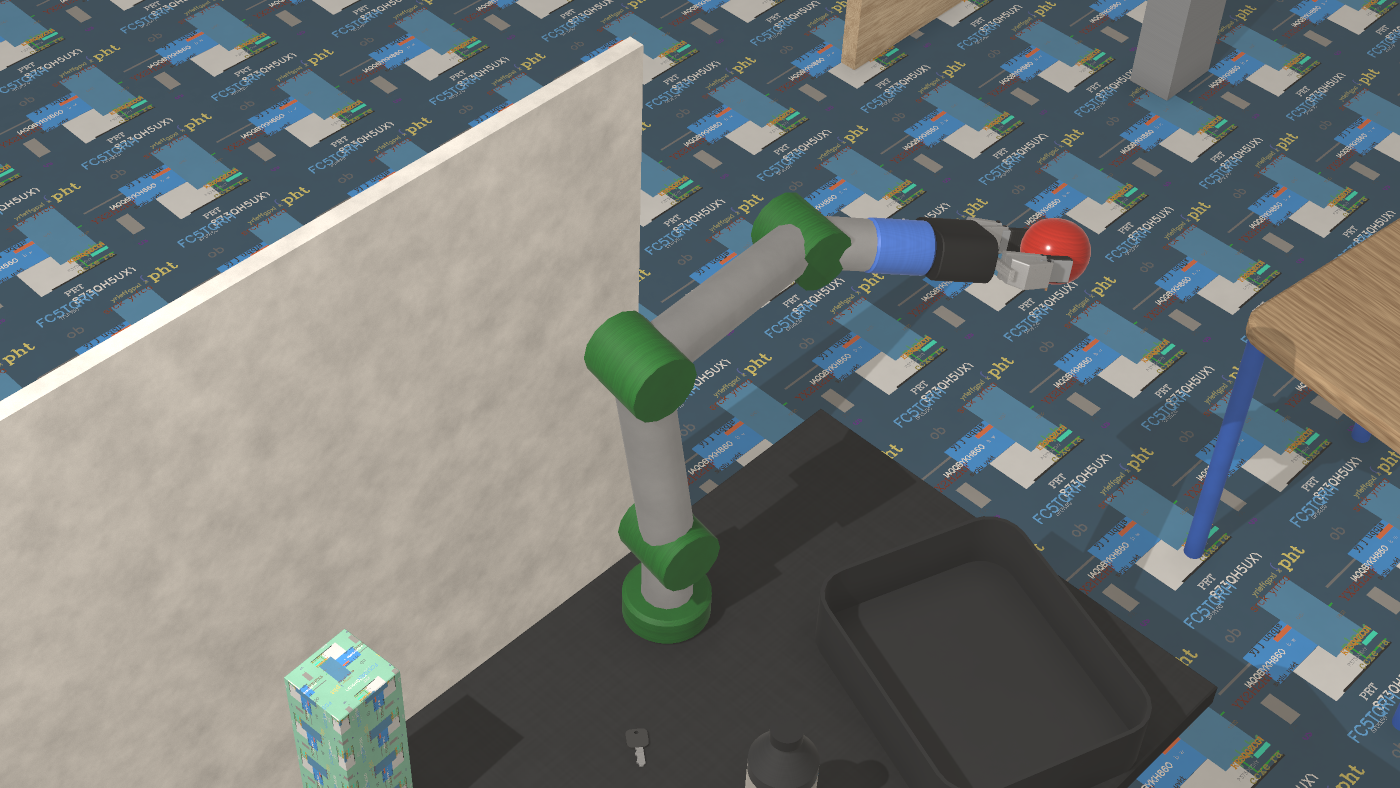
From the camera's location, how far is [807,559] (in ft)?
7.214

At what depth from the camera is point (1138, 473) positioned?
3221 millimetres

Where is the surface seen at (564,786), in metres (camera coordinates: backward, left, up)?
(-1.998, 0.126, -0.365)

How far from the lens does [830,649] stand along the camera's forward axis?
2.088 m

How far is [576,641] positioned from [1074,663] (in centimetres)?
49.1

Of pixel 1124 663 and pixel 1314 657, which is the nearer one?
pixel 1124 663

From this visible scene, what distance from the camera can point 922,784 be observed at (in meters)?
1.977

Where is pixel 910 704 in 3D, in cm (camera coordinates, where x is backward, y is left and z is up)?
(-207.3, -20.3, -30.0)

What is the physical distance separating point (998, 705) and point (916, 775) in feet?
0.451

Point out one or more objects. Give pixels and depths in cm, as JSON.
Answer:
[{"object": "key", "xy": [637, 743], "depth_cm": 203.1}]

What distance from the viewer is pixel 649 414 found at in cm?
185.1

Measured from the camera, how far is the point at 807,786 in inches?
74.54

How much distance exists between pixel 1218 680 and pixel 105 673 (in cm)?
154.2

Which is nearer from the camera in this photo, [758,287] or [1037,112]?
[758,287]

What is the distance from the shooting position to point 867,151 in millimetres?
3725

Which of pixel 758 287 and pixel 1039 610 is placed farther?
pixel 1039 610

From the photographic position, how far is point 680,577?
205.1cm

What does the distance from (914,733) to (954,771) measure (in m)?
0.055
